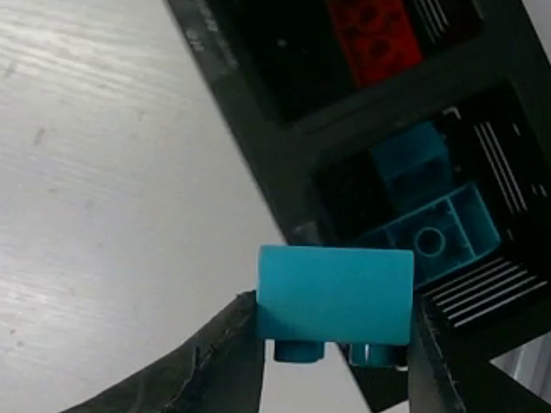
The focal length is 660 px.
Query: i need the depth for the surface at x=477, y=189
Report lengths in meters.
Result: 0.285 m, roughly.
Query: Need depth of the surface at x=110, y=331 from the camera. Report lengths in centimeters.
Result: Close to 36.7 cm.
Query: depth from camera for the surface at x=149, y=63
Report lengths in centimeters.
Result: The depth is 35.5 cm.
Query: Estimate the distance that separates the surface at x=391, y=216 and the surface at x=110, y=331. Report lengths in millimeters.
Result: roughly 171 mm
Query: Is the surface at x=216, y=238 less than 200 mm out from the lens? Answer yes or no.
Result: no
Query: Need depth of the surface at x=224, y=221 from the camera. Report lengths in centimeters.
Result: I'd say 35.7 cm.
